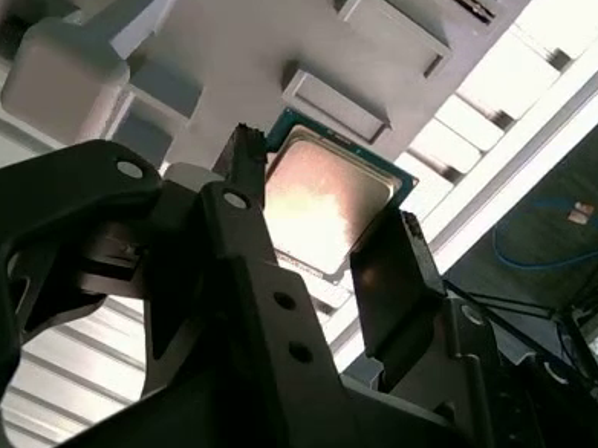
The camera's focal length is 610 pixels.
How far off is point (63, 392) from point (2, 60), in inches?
Close to 10.6 inches.
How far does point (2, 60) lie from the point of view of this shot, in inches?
Close to 10.6 inches.
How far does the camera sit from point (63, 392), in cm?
Approximately 44.2 centimetres.
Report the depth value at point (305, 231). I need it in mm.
Approximately 152 millimetres.
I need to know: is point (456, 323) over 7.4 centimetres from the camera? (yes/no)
yes
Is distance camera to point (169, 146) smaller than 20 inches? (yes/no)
yes
